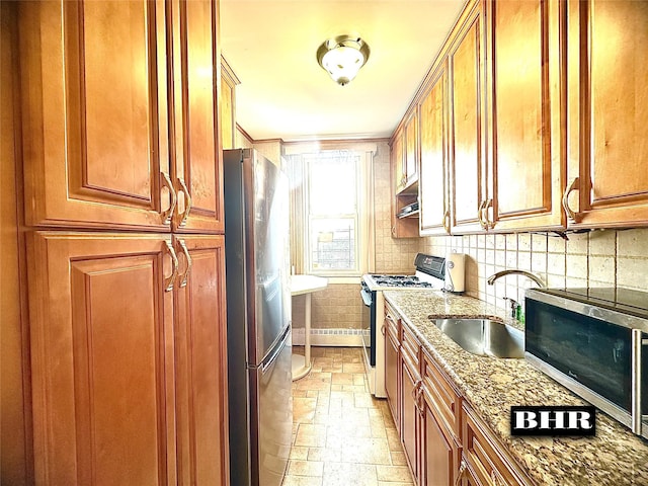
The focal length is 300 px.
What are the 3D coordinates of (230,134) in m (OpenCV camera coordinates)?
(-0.66, -0.76, 2.08)

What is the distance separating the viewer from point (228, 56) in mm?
1934

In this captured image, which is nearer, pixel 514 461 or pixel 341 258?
pixel 514 461

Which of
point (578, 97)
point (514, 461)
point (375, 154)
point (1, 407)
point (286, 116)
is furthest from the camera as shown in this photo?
point (375, 154)

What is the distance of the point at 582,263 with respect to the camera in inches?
48.4

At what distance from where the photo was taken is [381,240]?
3785 millimetres

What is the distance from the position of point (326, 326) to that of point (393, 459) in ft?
6.57

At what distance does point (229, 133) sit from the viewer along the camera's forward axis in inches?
81.2

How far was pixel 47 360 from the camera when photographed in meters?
0.50

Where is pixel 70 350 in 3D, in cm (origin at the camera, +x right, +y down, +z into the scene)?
(-46, 19, 53)

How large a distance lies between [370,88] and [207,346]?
225 centimetres

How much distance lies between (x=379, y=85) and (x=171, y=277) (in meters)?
2.22

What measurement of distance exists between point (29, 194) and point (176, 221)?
0.35 metres

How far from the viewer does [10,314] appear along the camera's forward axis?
1.57 feet

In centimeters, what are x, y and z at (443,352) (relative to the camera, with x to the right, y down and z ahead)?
(47, 43, 117)

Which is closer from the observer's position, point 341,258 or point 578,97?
point 578,97

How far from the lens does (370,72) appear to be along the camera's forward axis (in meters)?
2.14

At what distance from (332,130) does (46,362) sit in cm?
331

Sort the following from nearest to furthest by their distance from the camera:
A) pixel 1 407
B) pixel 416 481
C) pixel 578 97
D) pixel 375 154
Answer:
pixel 1 407
pixel 578 97
pixel 416 481
pixel 375 154

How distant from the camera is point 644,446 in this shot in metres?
0.67

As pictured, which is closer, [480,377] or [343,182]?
[480,377]

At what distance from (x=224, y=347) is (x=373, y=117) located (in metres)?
2.68

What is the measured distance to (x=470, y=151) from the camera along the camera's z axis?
1.57m
